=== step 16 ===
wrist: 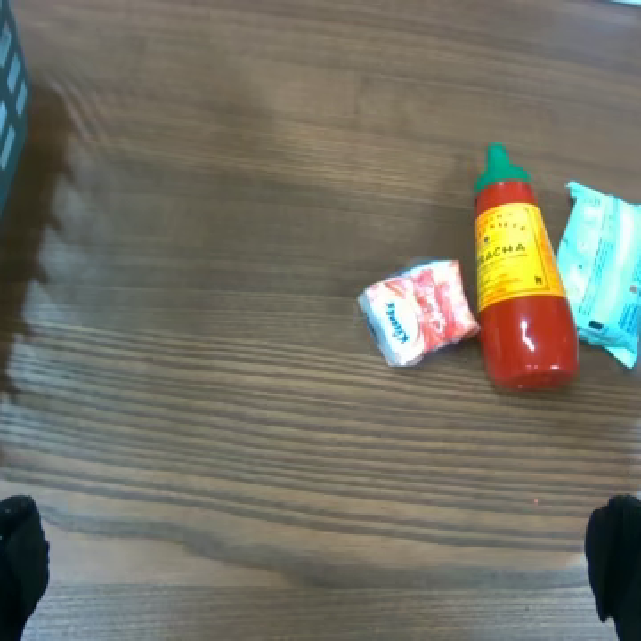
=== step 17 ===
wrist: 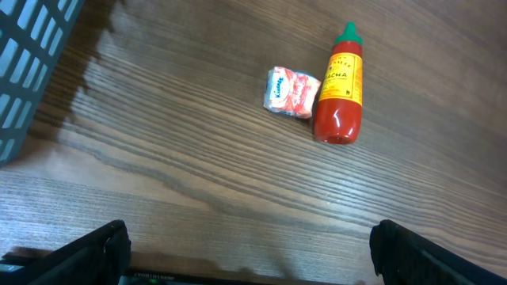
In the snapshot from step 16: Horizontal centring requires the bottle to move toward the left.
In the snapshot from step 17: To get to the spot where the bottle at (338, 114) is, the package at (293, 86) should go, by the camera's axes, 59 mm right, 36 mm down and 1 mm back.
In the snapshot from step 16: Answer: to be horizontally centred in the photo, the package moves left.
